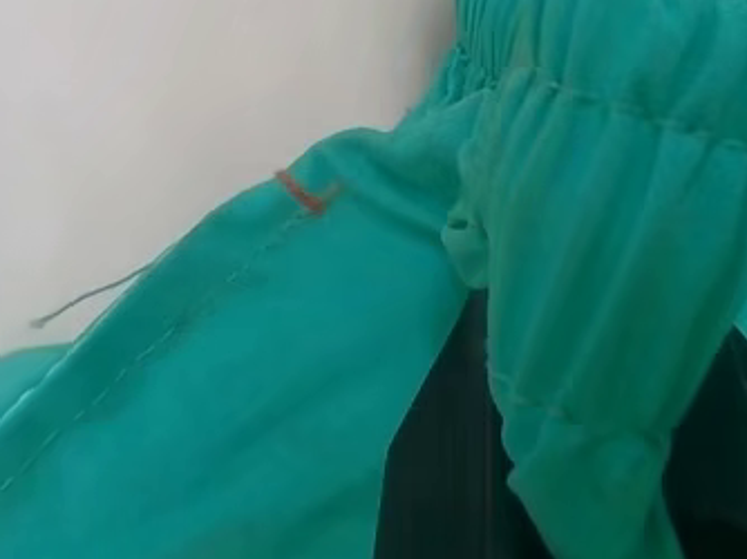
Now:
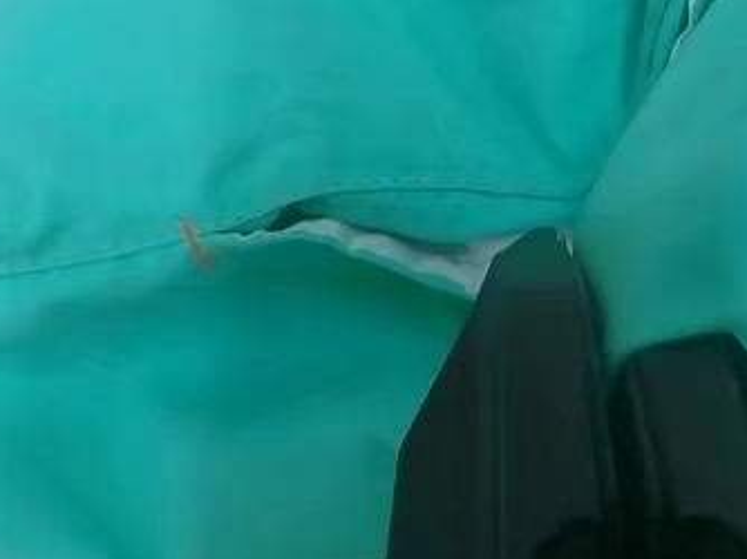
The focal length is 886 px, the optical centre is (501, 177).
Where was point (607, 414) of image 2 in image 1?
on the gripper
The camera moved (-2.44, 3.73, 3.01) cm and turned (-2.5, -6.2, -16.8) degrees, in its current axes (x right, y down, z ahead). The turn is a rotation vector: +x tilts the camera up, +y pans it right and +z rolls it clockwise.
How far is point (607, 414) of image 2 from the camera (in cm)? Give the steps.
In image 1: it moves with the camera, so can't triangulate
Estimated depth ~ 6.6 cm
